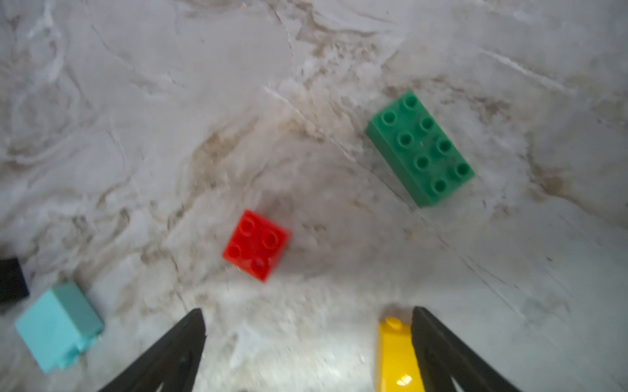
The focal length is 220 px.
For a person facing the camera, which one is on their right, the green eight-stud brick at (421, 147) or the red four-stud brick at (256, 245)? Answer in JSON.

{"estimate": "the red four-stud brick"}

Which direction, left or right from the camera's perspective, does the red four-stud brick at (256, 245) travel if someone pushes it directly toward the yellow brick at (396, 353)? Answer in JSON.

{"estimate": "right"}

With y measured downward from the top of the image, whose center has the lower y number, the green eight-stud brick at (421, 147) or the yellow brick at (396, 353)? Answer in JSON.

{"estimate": "the green eight-stud brick"}

